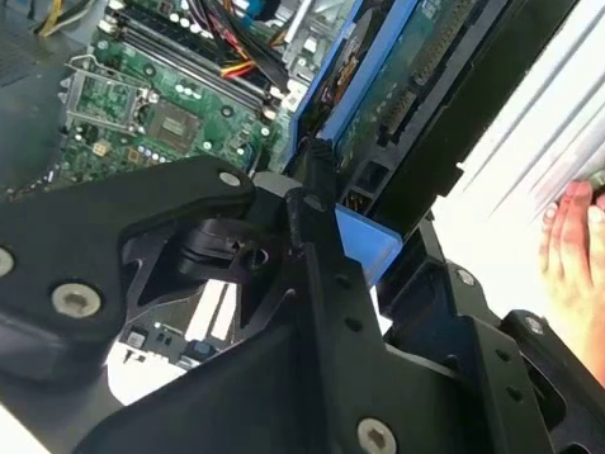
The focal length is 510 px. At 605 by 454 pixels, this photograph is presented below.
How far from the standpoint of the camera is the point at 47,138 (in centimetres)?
46.7

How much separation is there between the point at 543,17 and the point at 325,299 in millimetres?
71

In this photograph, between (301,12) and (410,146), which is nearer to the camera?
(410,146)

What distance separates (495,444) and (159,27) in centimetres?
42.1

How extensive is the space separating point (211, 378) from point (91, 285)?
0.067ft

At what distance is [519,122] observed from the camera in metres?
0.45

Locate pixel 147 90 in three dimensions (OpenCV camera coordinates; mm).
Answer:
(-137, -121, 451)

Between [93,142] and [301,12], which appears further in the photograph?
[93,142]

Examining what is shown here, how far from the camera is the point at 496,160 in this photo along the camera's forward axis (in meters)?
0.47

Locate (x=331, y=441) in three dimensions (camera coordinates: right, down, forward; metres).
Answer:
(0.004, 0.026, 0.061)

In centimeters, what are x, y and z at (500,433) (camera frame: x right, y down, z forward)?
(2.9, 3.0, 7.2)

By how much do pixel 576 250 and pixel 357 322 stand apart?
1.461 ft

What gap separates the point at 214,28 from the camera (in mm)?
371

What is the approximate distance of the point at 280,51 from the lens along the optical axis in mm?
371

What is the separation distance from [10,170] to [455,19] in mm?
425

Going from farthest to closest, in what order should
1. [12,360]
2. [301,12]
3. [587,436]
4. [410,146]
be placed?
[301,12], [410,146], [587,436], [12,360]

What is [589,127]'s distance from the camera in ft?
1.47

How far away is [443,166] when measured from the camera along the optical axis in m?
0.12

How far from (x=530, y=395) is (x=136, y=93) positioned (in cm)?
43.8

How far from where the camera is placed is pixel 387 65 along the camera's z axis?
0.13 m

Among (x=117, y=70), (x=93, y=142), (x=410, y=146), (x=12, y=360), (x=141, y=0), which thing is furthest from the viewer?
(x=93, y=142)

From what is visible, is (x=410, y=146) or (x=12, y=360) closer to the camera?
(x=12, y=360)

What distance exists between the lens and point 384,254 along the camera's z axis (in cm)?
12.7
